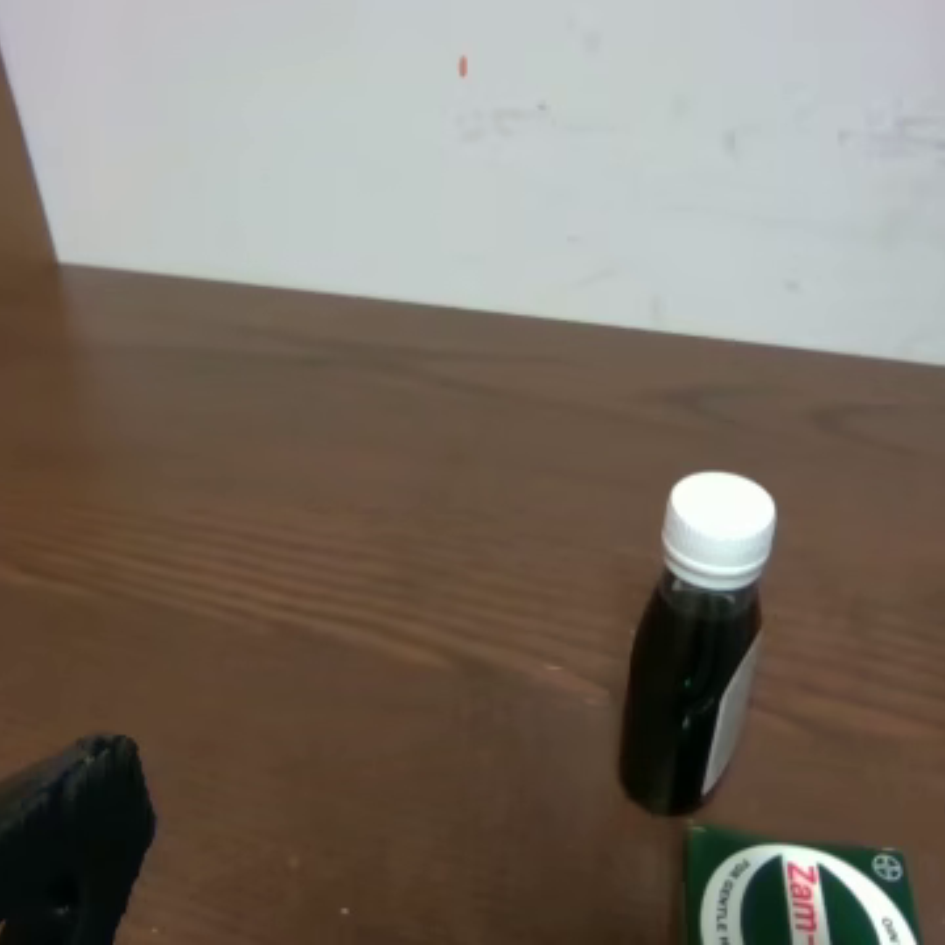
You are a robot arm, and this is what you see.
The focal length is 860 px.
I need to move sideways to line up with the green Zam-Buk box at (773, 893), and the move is 6.5 centimeters to the right.
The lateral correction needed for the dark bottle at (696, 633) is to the right.
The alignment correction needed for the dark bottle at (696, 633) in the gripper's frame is 4.7 centimeters to the right and 7.6 centimeters down.
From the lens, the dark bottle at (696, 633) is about 24.3 centimeters away.
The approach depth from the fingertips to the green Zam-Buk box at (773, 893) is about 8.4 centimeters.
